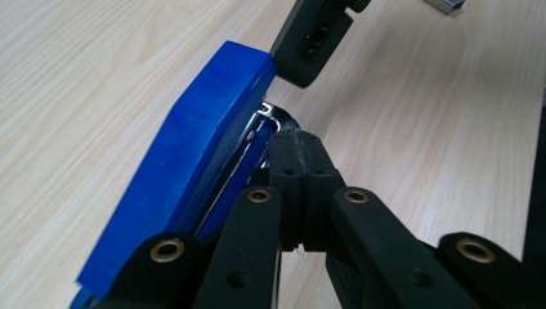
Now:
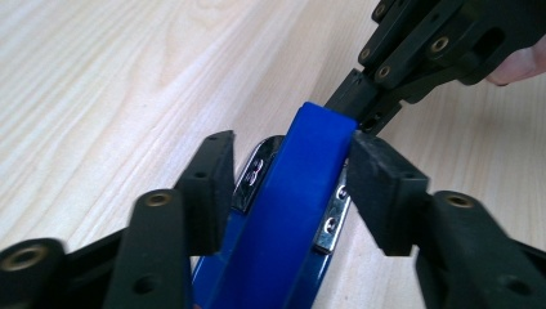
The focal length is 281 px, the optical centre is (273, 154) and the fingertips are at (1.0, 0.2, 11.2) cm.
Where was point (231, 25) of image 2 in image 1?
[210, 9]
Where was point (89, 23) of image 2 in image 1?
[91, 16]
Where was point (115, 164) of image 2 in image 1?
[92, 124]
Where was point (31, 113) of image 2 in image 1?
[33, 86]
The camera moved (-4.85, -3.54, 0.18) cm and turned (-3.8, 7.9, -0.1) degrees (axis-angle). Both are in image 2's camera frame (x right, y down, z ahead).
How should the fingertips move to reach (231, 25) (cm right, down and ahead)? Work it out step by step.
Match in image 1: (210, 9)
Lens distortion: small
Without the rotation = (210, 9) rotated by (3.8, -7.9, 0.1) degrees = (165, -23)
Parallax in x = 165 - 231 = -66 px
Pixels from centre = 165 - 273 = -108 px
Depth = (focal length · move right - pixels from centre · move ahead) / parallax = (281 · (-4.85) - (-108) · 0.18) / (-66) = (-1362.85 - (-19.44)) / (-66) = -1343.41 / (-66) = 20.4 cm
Right of the camera ≈ -3.1 cm
Down from the camera ≈ -9.5 cm
Offset = (right, down, depth) - fingertips = (-3.1, -9.5, 20.4) - (1.0, 0.2, 11.2) = (-4.1, -9.7, 9.2) cm
Is that point where the fingertips would close? no
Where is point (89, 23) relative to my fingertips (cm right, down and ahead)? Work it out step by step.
Match in image 1: (91, 16)
Lens distortion: small
Without the rotation = (91, 16) rotated by (3.8, -7.9, 0.1) degrees = (22, -26)
Parallax in x = 22 - 89 = -67 px
Pixels from centre = 22 - 273 = -251 px
Depth = (focal length · move right - pixels from centre · move ahead) / parallax = (281 · (-4.85) - (-251) · 0.18) / (-67) = (-1362.85 - (-45.18)) / (-67) = -1317.67 / (-67) = 19.7 cm
Right of the camera ≈ -13.1 cm
Down from the camera ≈ -9.3 cm
Offset = (right, down, depth) - fingertips = (-13.1, -9.3, 19.7) - (1.0, 0.2, 11.2) = (-14.1, -9.5, 8.5) cm
Is that point where the fingertips would close? no
